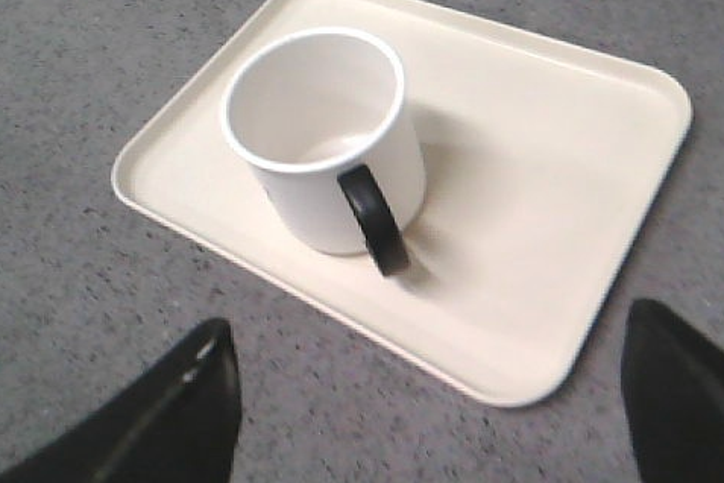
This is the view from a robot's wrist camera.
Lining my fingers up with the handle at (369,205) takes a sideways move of 2.9cm to the left.
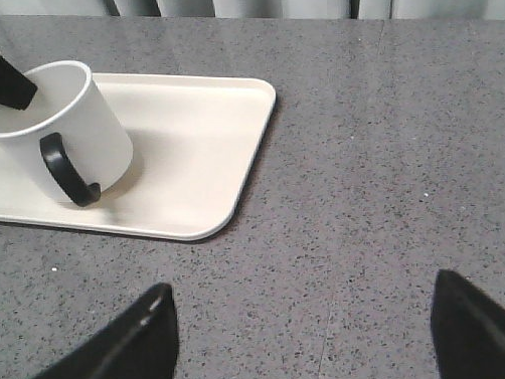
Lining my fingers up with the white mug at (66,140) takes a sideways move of 18.3cm to the left.
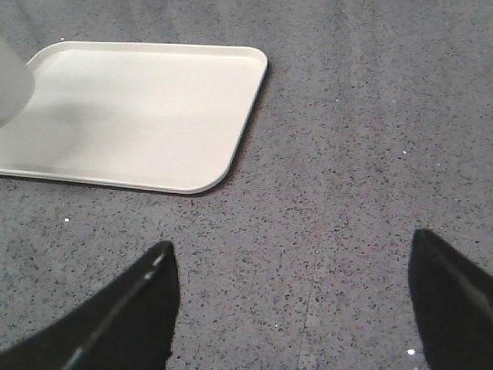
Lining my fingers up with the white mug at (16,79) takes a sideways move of 24.7cm to the left.
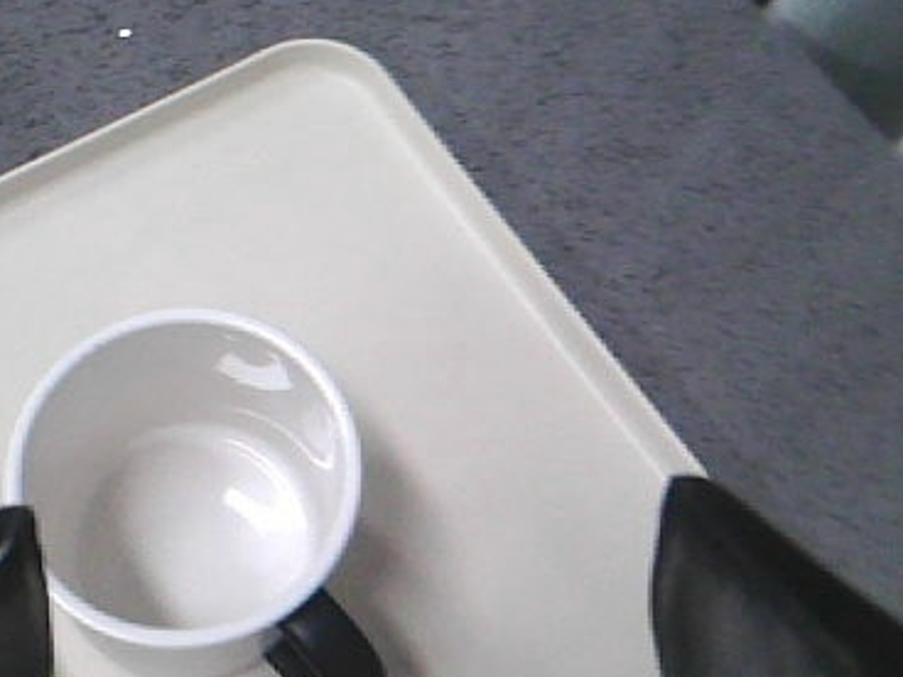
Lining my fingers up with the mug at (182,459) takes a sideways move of 5.9cm to the left.
